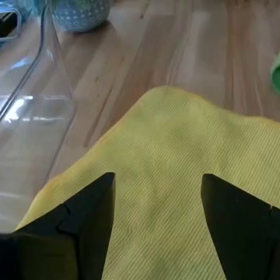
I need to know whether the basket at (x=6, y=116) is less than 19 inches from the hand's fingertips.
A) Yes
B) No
A
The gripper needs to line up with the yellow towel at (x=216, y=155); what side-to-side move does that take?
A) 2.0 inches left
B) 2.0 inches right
B
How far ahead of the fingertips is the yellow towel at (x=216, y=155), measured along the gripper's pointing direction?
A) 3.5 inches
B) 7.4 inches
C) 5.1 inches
A
